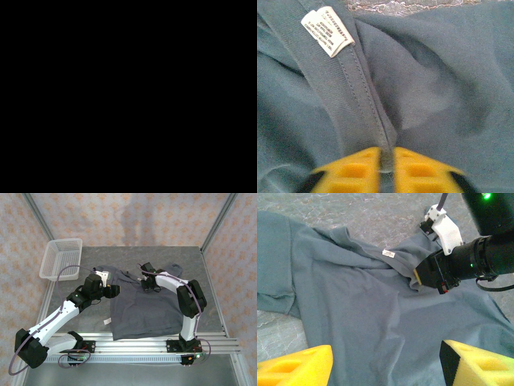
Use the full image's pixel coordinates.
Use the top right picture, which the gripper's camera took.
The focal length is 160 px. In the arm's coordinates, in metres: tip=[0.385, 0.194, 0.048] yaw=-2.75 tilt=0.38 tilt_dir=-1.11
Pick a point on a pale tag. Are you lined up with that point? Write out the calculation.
Pale tag: pixel (327, 30)
Going straight down, the gripper lands at: (387, 153)
Gap right in the image ≈ -0.032 m
Gap up in the image ≈ 0.071 m
Image right, in the arm's axes = (cos(yaw), sin(yaw)) = (cos(-2.75), sin(-2.75)) = (-0.924, -0.382)
Image up, in the arm's axes = (-sin(yaw), cos(yaw)) = (0.382, -0.924)
Move = gap right × image right + gap up × image up = -0.032 × (-0.924, -0.382) + 0.071 × (0.382, -0.924) = (0.057, -0.053) m
Target = tip + move = (0.385, 0.194) + (0.057, -0.053) = (0.442, 0.141) m
Distance to move = √(0.057² + (-0.053)²) = 0.078 m
Lined up (within 0.02 m)? 0.078 ≥ 0.02, so no
